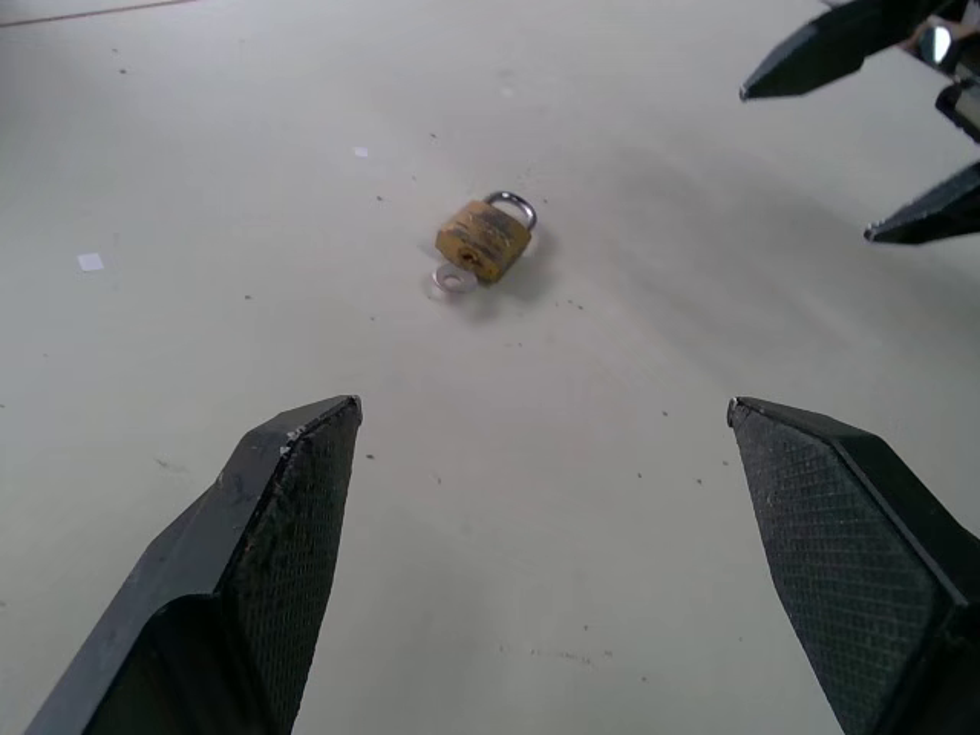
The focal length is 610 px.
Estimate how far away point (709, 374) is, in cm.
20.8
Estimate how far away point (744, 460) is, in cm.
9.8
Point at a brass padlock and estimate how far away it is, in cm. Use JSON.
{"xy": [481, 241], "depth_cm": 19.7}
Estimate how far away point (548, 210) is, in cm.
23.5
